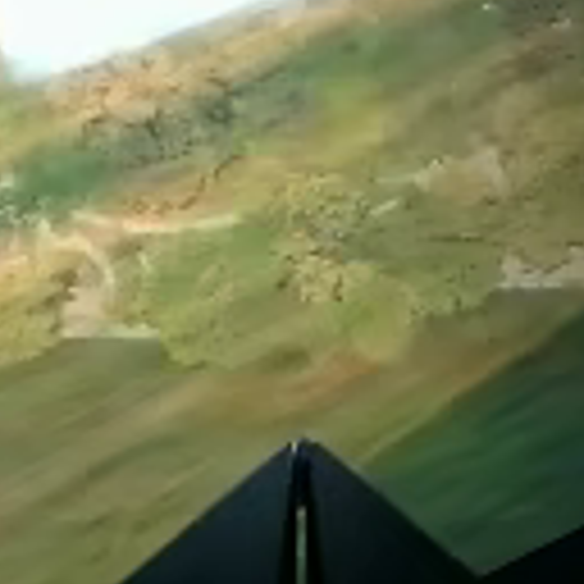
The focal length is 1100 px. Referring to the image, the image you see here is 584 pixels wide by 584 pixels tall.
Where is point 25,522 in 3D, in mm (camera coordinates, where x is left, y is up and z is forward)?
(111, -96, 454)

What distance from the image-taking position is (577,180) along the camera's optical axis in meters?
0.51

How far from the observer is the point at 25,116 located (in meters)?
0.46

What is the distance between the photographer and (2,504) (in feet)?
1.48

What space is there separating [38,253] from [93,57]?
0.284ft

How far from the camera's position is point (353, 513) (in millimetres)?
146

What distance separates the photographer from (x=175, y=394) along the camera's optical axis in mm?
467

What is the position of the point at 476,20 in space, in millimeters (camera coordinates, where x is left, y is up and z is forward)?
(-83, 123, 499)

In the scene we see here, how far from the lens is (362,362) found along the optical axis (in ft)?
1.58

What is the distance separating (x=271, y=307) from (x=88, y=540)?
0.13 m

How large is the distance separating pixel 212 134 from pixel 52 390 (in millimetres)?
129

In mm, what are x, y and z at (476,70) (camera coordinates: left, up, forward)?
(-83, 100, 498)

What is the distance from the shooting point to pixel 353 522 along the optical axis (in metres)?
0.14

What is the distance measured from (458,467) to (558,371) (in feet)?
0.21

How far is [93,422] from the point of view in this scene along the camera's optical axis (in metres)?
0.46

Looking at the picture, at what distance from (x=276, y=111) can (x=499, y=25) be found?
0.11 meters

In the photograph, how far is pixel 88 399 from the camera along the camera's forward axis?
46.1 cm

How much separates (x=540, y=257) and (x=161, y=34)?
195mm
